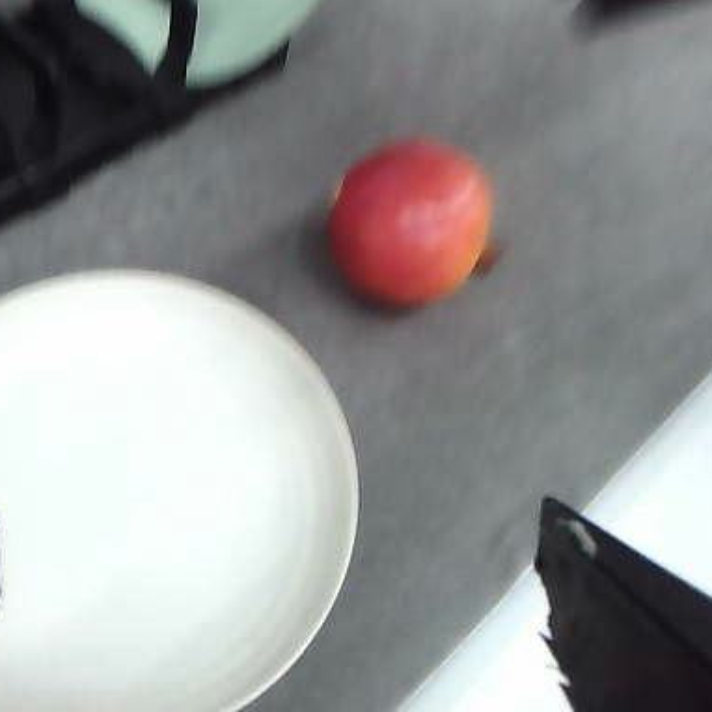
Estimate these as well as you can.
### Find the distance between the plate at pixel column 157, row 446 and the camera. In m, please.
0.385 m

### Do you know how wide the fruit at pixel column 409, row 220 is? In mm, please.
79 mm

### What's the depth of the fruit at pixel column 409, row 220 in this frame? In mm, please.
406 mm

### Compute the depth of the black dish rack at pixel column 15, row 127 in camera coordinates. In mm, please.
461 mm

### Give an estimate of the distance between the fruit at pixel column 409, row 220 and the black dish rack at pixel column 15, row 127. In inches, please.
8.7 in

